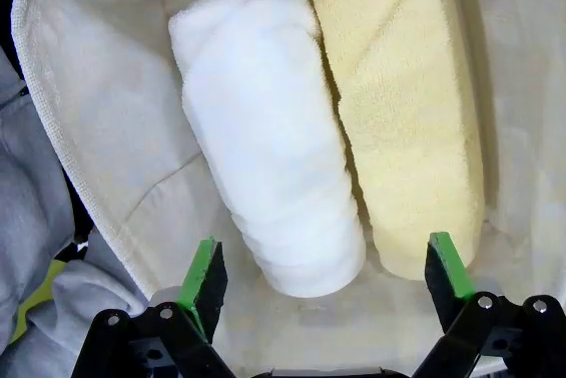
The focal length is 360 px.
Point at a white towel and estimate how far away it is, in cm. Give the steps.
Pixel: (265, 139)
Edges: (205, 156), (338, 127)
Size in pixels = √((338 - 205)² + (156 - 127)²) = 136 px
Actual size ≈ 8.3 cm
Depth = focal length · actual size / size in pixels = 360 · 8.3 / 136 = 22.0 cm
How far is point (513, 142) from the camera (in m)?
0.217
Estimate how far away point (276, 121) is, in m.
0.198
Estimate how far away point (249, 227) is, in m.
0.231
